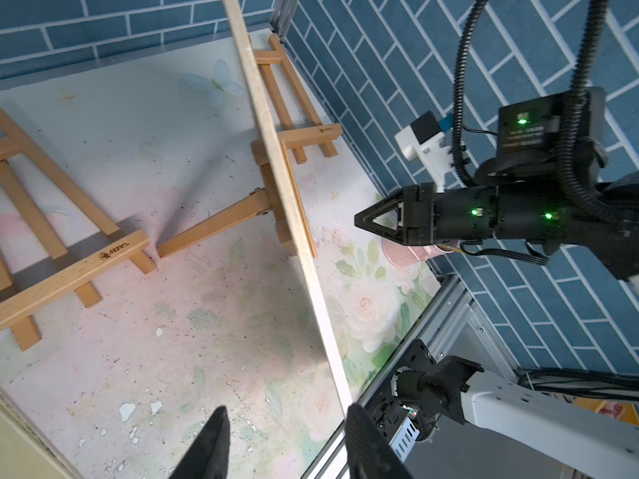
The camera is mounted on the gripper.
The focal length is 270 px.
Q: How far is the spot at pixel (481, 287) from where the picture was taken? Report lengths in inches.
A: About 27.5 in.
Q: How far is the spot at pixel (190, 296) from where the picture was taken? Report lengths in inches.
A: About 15.6 in.
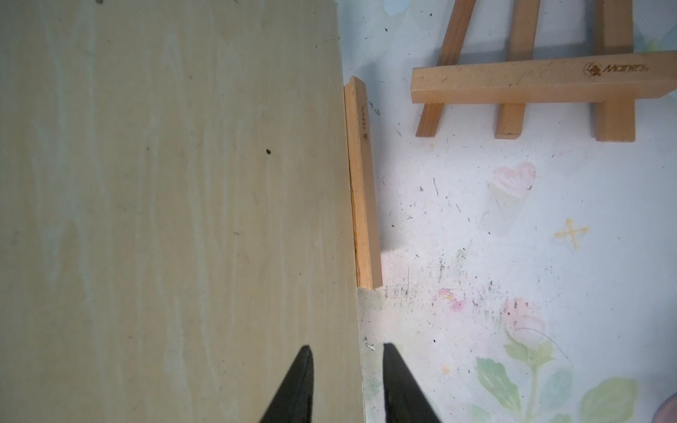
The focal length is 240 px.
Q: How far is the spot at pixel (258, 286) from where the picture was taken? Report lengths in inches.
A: About 6.4 in.
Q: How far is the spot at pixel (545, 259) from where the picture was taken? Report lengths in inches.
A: About 9.0 in.
